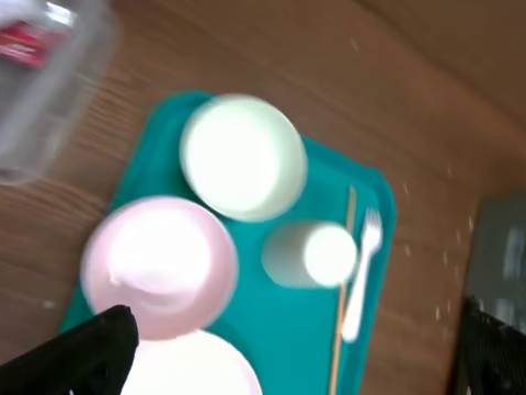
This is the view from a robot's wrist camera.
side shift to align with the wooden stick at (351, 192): 0.062 m to the right
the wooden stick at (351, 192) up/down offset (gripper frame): 0.114 m down
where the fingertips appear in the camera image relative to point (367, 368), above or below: above
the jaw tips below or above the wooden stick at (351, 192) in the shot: below
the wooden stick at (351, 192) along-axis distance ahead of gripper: 0.326 m
